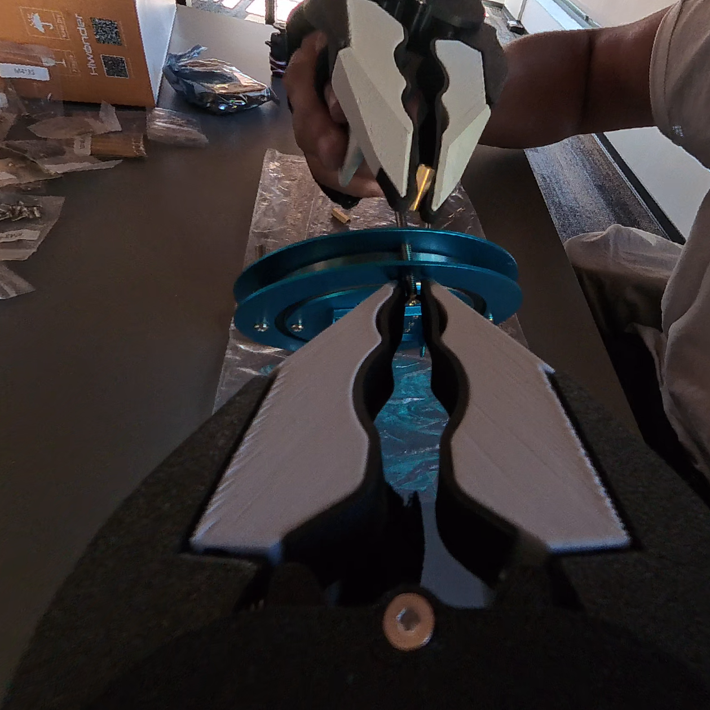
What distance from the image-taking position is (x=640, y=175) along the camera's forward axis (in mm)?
2109

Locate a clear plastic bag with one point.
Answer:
(296, 196)

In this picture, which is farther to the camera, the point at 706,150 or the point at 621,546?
the point at 706,150

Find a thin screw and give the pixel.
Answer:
(404, 223)

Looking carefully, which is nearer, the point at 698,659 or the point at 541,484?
the point at 698,659

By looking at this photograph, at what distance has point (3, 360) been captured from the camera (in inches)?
9.06

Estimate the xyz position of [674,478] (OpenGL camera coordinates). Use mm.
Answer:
(52, -20, -68)

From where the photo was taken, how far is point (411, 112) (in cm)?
20.1

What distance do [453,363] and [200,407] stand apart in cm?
15.7

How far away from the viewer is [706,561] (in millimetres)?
57

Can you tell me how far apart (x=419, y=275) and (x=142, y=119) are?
0.359 metres

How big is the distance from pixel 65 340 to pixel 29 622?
0.124 metres

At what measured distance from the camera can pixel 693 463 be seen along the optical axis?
346 mm

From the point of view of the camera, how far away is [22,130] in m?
0.357

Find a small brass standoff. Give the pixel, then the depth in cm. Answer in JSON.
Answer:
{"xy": [422, 180], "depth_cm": 15.0}

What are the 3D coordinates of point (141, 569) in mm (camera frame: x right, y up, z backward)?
(-27, -28, -67)

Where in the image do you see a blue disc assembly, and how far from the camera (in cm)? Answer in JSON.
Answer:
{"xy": [320, 284], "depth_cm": 15.1}

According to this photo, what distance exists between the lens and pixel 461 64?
0.182 meters

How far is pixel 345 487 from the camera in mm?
73

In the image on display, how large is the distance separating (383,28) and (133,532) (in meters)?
0.190

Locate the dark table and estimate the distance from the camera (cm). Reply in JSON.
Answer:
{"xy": [79, 372], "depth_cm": 23.0}

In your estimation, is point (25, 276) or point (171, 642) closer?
point (171, 642)
